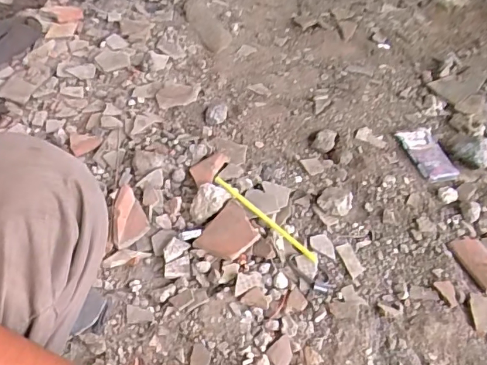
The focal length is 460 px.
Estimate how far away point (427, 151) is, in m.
0.78
